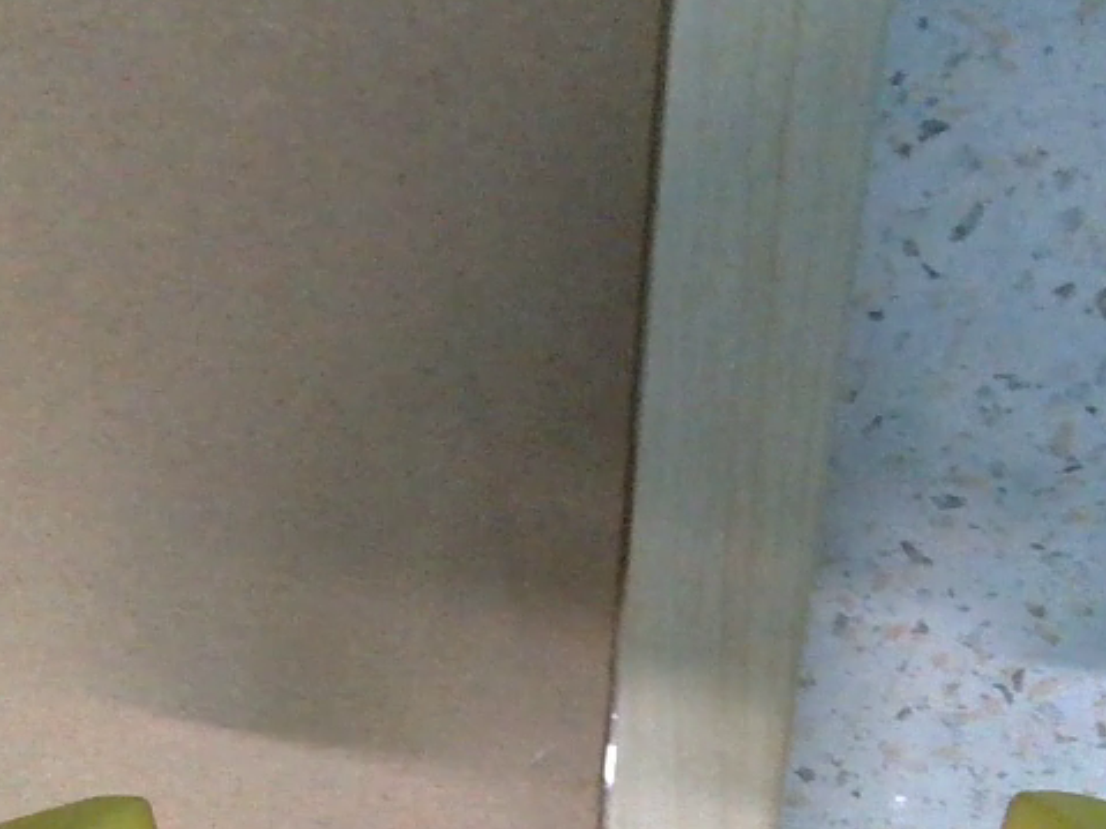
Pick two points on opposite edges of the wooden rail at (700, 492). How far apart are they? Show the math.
Real size ≈ 2.2 cm
Endpoints: (634, 487), (821, 503)
Size in pixels = √((821 - 634)² + (503 - 487)²) = 188 px
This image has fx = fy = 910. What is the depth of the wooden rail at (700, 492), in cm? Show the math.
Depth = focal length × real size / size in pixels = 910 × 2.2 / 188 = 10.6 cm
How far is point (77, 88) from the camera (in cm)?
11.1
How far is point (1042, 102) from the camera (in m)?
0.094
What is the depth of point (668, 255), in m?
0.098
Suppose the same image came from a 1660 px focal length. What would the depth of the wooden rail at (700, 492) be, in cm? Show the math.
Depth = focal length × real size / size in pixels = 1660 × 2.2 / 188 = 19.4 cm
